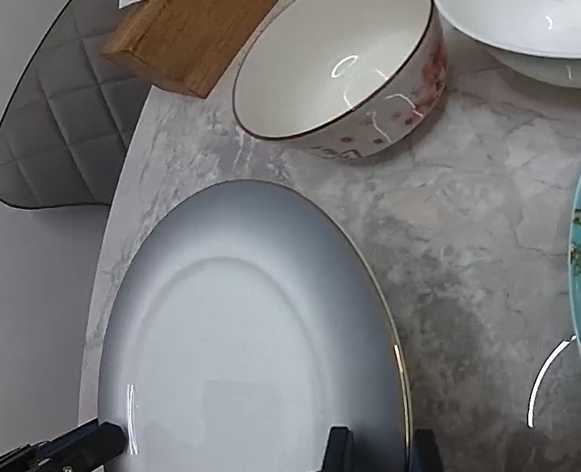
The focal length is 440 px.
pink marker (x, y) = not in the image
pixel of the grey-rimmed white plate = column 233, row 373
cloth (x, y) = no cloth in this image
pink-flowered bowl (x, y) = column 333, row 58
